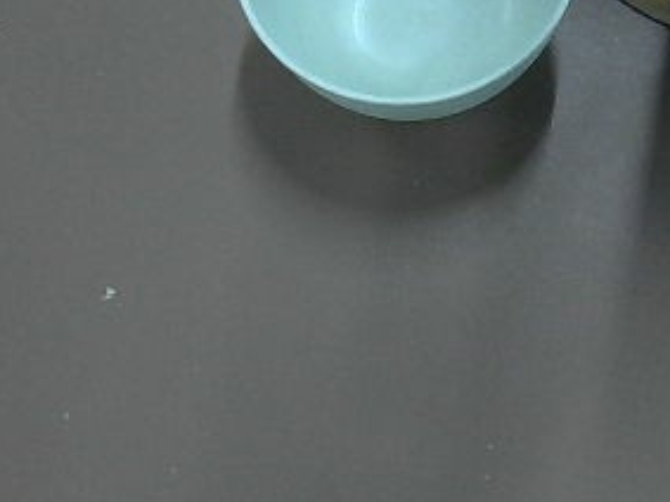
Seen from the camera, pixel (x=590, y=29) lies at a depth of 0.47 metres.
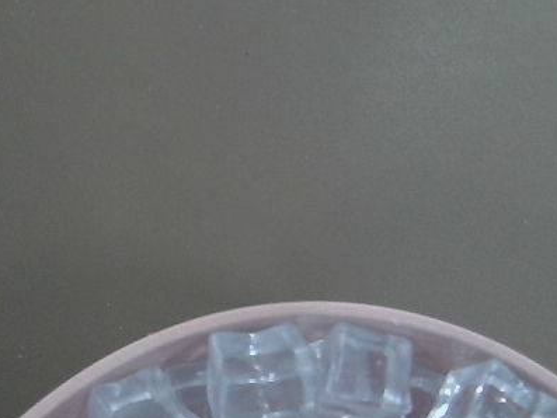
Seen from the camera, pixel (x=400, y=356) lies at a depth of 0.16 metres.
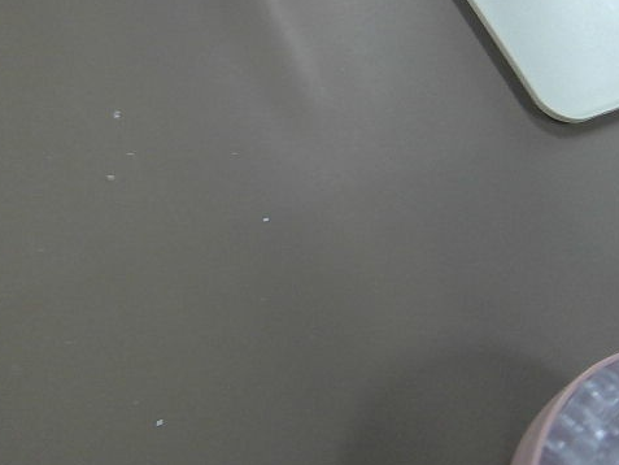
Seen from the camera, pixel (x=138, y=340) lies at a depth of 0.38 metres.
